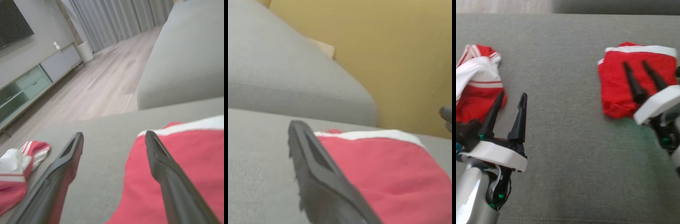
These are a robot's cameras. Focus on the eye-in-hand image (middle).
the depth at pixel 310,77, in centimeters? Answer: Roughly 76 centimeters from the viewpoint.
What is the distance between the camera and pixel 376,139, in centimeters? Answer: Depth: 38 centimeters.
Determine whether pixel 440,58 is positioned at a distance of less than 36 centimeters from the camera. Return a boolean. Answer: false
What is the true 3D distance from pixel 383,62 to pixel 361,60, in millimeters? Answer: Close to 88 millimeters.
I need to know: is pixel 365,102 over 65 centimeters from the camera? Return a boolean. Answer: true
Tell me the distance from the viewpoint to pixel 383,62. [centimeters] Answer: Depth: 95 centimeters.
